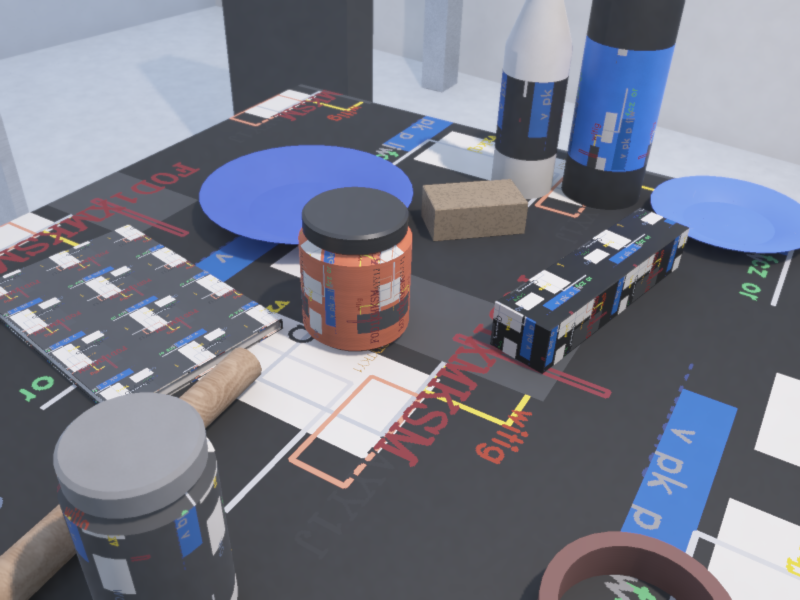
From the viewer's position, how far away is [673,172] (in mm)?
2584

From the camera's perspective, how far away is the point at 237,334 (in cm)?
53.5

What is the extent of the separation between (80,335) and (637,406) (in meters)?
0.383

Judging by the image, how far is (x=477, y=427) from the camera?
0.481 meters

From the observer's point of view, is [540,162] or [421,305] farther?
[540,162]

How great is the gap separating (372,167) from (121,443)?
0.482 meters

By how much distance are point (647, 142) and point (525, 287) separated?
243 millimetres

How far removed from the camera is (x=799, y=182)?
254.7cm

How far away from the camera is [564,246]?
2.179 feet

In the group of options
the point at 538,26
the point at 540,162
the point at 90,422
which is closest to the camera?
the point at 90,422

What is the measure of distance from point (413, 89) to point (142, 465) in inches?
119.22

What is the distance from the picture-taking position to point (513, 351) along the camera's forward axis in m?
0.534

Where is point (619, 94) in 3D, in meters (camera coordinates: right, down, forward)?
(0.190, -0.178, 0.657)

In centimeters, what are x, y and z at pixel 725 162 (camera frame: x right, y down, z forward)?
(114.0, -48.2, 266.1)

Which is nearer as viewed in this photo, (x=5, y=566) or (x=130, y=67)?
(x=5, y=566)

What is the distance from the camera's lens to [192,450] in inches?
11.86

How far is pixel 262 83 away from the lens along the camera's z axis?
2.096 m
